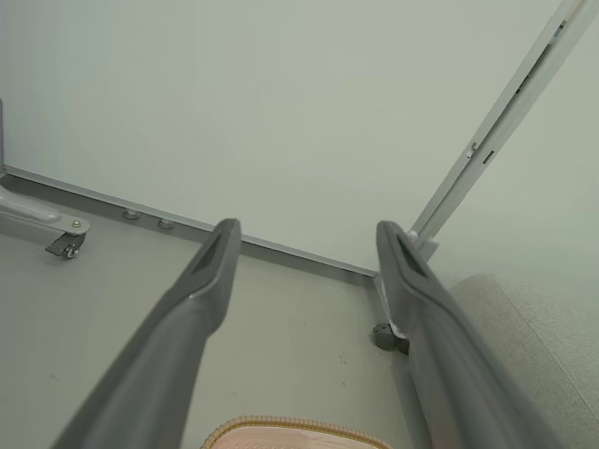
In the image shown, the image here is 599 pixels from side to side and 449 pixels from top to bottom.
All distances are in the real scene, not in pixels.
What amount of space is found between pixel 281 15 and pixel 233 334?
62.0 cm

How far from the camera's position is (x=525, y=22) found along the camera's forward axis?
0.63 metres

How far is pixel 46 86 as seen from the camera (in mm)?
632

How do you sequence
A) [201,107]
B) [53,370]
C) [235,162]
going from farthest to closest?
[235,162]
[201,107]
[53,370]

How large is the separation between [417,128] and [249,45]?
0.39 meters

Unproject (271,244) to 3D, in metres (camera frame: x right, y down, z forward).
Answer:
(-0.069, 0.051, 0.881)

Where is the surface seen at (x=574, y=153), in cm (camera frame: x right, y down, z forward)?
(65.2, -16.9, 79.4)

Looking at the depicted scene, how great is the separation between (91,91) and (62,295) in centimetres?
39.1

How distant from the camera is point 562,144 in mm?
779

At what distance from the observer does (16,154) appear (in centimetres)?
70.4

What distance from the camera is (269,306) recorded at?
31.91 inches

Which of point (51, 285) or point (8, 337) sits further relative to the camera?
point (51, 285)

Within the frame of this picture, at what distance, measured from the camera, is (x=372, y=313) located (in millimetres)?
934

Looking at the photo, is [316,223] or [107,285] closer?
[107,285]

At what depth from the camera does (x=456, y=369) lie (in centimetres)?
6.6

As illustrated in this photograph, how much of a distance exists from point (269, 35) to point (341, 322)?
0.66 meters

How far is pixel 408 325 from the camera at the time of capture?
0.284 ft

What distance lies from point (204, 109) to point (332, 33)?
28.6 centimetres

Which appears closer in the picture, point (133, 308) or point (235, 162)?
point (133, 308)

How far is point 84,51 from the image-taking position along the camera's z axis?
0.60 m

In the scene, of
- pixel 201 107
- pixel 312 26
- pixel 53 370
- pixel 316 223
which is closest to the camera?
pixel 53 370

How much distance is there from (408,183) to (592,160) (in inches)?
17.89

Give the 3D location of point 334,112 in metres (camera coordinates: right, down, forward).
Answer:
(0.074, -0.232, 0.704)
